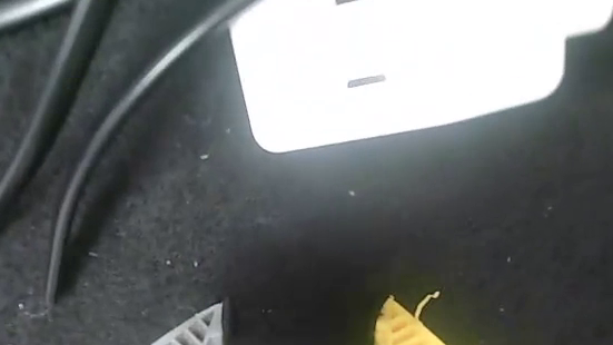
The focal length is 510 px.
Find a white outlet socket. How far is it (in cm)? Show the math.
Pixel: (405, 56)
Edge pixels: (239, 78), (612, 14)
Span in the image = √((612 − 239)² + (78 − 14)²) = 378 px
Real span ≈ 5.7 cm
Distance = focal length × real span ÷ span in the image = 510 × 5.7 ÷ 378 = 7.7 cm
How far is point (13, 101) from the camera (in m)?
0.10
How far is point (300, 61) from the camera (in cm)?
7.9
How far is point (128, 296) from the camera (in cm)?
11.9
